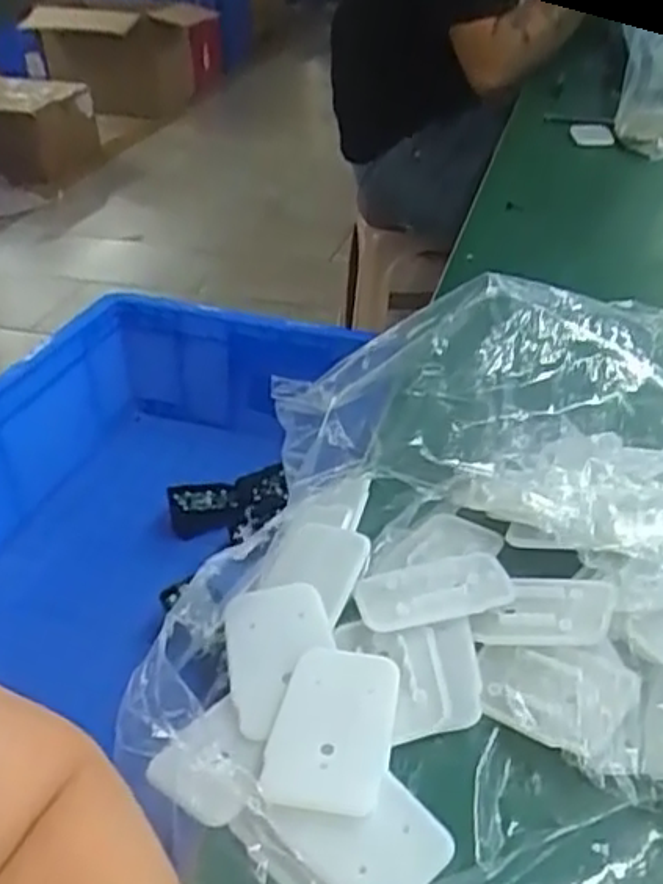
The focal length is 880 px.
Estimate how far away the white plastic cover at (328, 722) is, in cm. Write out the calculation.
Edge pixels: (343, 650), (317, 812)
Actual size ≈ 6.2 cm
Size in the image = √((343 − 317)² + (812 − 650)²) = 164 px
Distance from the camera = focal length × actual size ÷ size in the image = 880 × 6.2 ÷ 164 = 33.3 cm
